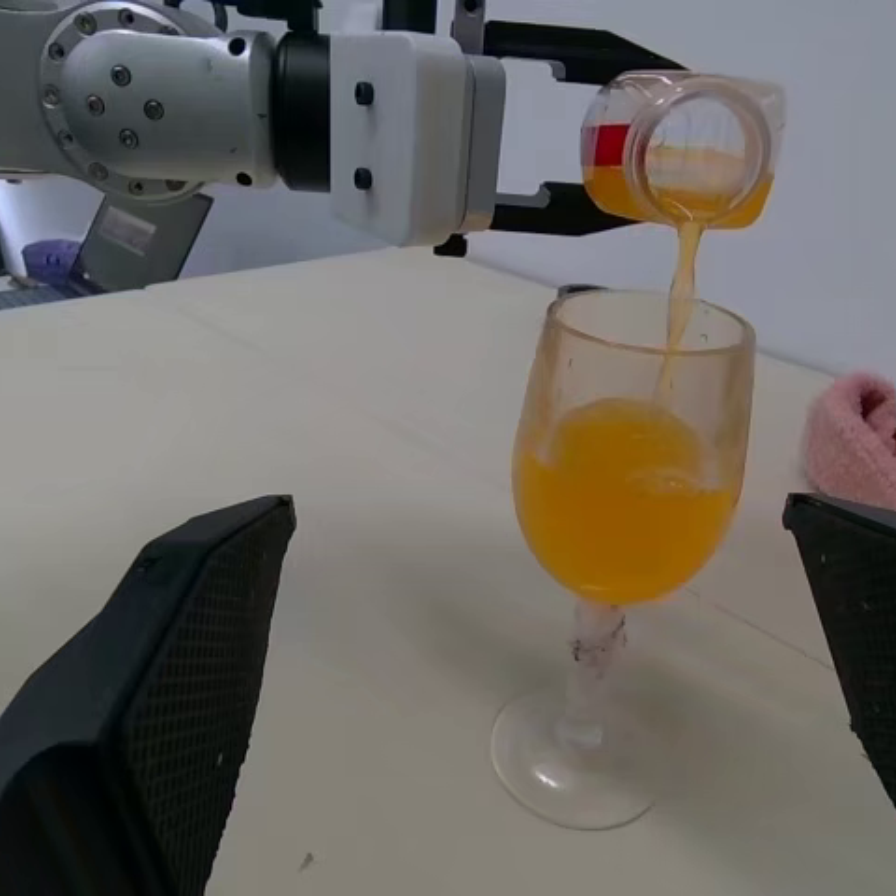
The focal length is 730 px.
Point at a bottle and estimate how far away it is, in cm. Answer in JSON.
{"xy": [676, 144], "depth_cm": 20.4}
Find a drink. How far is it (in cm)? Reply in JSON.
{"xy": [622, 503], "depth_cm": 20.0}
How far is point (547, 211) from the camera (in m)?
0.26
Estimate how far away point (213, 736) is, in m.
0.07
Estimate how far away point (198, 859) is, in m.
0.07
